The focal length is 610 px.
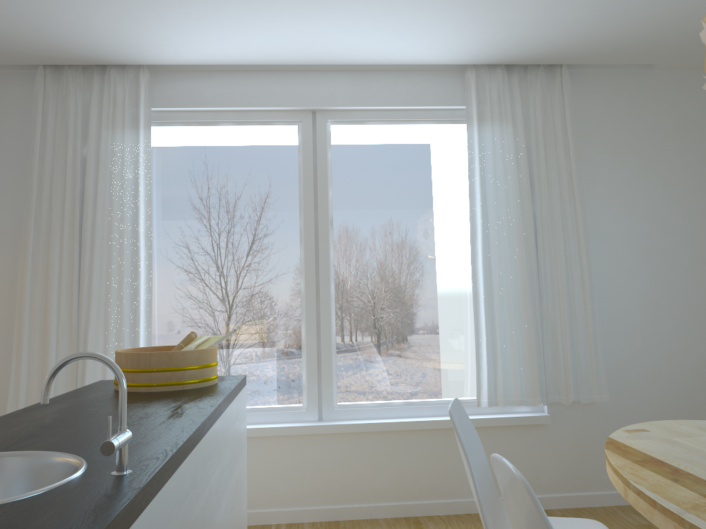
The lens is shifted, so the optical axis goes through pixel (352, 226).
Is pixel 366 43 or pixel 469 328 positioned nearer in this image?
pixel 366 43

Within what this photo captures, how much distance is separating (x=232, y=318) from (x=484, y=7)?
2266mm

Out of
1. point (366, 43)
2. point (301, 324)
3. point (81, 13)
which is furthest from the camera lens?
point (301, 324)

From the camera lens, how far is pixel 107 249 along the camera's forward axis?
355cm

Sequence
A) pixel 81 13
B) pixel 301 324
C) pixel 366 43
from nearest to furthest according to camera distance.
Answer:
pixel 81 13 < pixel 366 43 < pixel 301 324

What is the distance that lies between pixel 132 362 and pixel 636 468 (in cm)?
168

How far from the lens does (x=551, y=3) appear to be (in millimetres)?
3063

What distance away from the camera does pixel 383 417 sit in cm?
366

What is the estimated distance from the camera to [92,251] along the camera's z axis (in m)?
3.53

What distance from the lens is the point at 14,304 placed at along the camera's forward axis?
354cm

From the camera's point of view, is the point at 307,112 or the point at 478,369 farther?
the point at 307,112

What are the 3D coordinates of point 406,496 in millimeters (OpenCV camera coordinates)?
(312, 1577, 3558)

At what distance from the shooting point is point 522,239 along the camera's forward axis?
3694mm

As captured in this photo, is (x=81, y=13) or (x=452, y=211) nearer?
(x=81, y=13)

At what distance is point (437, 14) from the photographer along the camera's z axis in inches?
124

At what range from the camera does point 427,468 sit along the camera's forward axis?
141 inches

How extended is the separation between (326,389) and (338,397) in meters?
0.10

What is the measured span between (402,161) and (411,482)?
195 cm

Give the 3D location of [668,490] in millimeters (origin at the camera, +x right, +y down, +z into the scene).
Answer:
(828, 695, 1601)

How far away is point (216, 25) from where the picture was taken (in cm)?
319

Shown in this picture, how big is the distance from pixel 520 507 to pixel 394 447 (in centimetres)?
248

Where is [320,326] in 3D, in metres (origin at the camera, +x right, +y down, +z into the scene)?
(-0.19, 0.61, 3.71)

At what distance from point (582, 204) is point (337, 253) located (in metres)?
1.55
